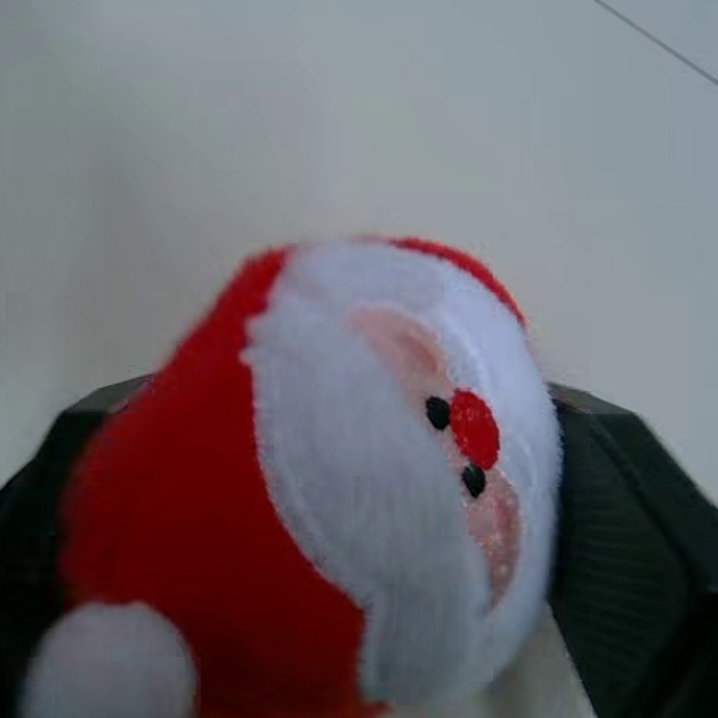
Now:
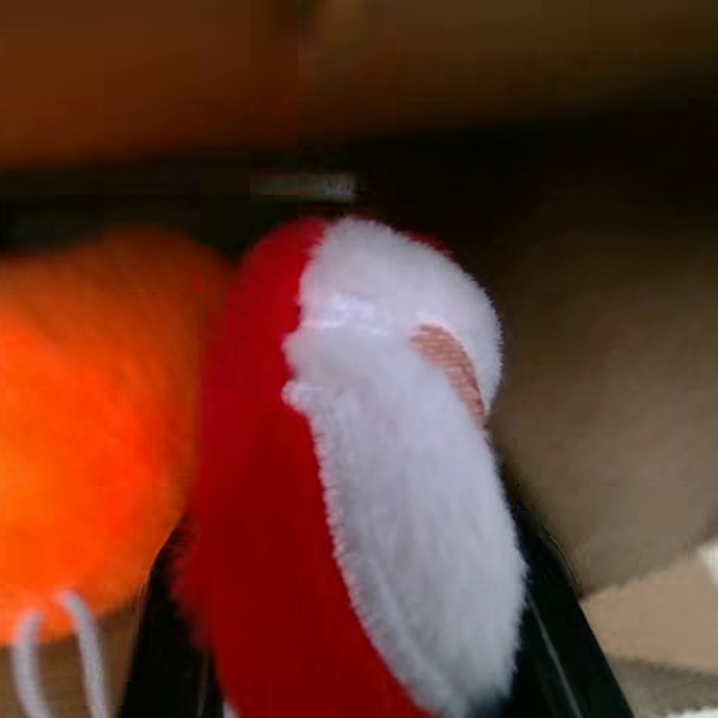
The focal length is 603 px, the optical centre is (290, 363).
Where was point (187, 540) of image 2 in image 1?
on the gripper
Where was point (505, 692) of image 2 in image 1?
on the gripper
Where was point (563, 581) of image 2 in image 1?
on the gripper
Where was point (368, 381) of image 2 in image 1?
moved
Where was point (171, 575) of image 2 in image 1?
on the gripper
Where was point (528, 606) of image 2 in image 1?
on the gripper
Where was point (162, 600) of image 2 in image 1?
on the gripper
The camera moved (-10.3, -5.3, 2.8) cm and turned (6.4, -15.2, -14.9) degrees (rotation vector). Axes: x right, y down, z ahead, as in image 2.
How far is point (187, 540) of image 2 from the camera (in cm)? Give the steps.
Same point in image 1: it moves with the camera, so can't triangulate
Estimated depth ≈ 6.2 cm
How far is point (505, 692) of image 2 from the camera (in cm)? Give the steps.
Same point in image 1: it moves with the camera, so can't triangulate
Estimated depth ≈ 5.6 cm
